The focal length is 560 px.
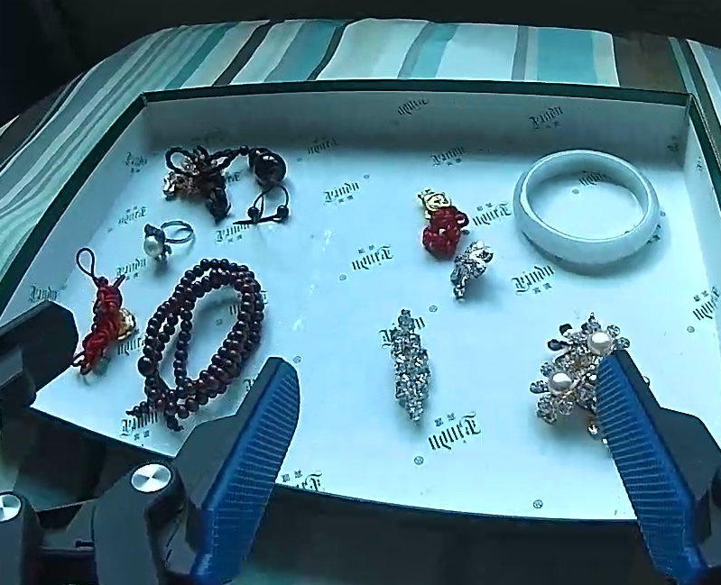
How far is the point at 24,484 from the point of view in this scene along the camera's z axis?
20.9 cm

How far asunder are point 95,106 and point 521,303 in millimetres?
415

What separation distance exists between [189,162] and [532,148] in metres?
0.192

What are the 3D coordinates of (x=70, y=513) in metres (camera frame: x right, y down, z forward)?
(-0.051, 0.039, 0.081)

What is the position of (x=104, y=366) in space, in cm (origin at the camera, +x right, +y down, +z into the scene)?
(-12.1, 3.7, 23.9)

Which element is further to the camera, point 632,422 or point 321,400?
point 321,400

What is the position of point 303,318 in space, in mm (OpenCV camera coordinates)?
(-24, 11, 236)

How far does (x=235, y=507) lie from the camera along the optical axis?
0.085 m

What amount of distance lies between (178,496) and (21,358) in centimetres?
8.3

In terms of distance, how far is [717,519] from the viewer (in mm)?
65

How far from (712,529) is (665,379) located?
0.137 m

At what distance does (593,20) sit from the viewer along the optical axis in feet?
1.852

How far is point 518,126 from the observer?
273 mm

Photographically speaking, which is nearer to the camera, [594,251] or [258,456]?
[258,456]

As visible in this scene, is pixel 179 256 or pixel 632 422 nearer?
pixel 632 422

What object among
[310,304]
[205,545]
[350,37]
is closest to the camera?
[205,545]

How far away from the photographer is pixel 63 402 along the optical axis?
23.1 centimetres

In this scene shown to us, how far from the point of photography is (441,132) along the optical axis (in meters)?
0.287

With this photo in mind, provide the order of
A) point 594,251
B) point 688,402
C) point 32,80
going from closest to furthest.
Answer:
point 688,402
point 594,251
point 32,80

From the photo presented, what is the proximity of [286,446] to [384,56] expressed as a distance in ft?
1.062

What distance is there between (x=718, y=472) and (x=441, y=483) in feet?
0.399

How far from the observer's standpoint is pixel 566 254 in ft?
0.740

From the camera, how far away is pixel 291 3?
66.4 centimetres
